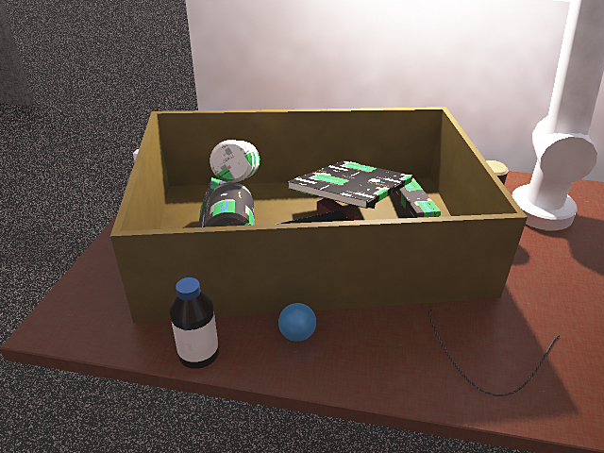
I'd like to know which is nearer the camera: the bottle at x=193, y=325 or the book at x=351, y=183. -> the bottle
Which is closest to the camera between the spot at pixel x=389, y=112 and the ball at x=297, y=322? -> the ball at x=297, y=322
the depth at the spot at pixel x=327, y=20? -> 47.2 inches
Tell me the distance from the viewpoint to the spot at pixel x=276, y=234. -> 29.2 inches
